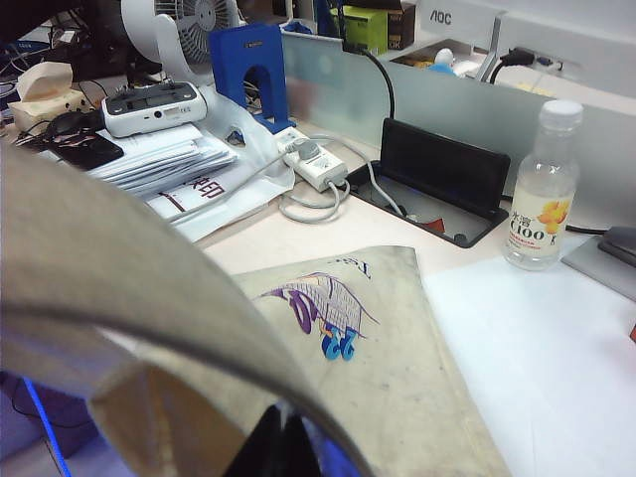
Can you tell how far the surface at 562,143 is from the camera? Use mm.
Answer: Its depth is about 489 millimetres.
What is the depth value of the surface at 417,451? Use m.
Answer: About 0.370 metres.
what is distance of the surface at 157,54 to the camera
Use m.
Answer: 0.973 metres, roughly.
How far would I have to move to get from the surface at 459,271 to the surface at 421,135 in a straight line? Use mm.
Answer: Close to 249 millimetres.
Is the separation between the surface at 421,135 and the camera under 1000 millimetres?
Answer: Yes
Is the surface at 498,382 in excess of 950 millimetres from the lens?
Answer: No
